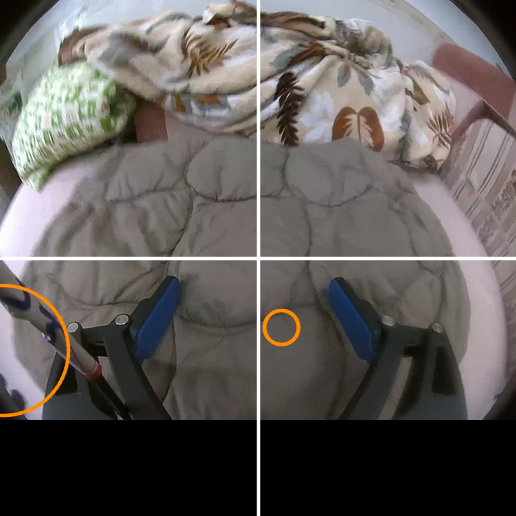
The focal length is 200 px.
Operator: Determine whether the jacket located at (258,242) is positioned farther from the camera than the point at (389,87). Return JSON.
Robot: {"result": false}
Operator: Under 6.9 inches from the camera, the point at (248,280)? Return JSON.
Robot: {"result": true}
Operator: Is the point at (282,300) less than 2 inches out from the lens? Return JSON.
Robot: {"result": false}
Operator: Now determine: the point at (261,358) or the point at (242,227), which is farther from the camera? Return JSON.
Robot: {"result": "point at (242,227)"}
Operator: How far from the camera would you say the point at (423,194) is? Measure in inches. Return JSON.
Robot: {"result_in": 13.6}
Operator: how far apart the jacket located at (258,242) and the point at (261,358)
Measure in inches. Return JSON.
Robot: {"result_in": 2.8}
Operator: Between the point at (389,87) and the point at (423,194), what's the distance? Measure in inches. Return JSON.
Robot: {"result_in": 10.3}
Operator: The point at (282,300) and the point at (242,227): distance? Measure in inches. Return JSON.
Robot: {"result_in": 2.2}
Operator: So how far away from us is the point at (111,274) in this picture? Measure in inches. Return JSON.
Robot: {"result_in": 4.0}
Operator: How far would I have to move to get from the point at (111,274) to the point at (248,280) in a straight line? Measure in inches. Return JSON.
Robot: {"result_in": 3.5}
